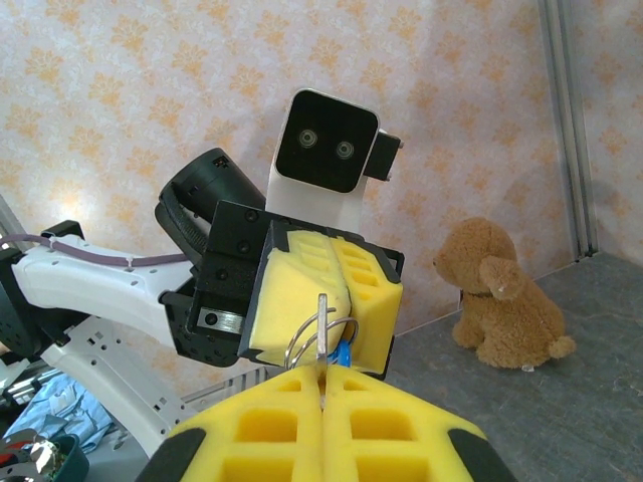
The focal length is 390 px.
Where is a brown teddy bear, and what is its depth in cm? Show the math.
Position in the image: (512, 325)
Edges: (447, 238), (535, 366)
Size in the image = √((535 - 447)² + (366 - 238)²) = 155 px
True size ≈ 22.4 cm
Depth = focal length · true size / size in the image = 390 · 22.4 / 155 = 56.4 cm
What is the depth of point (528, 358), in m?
0.56
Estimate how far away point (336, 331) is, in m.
0.11
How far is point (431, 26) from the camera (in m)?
0.67
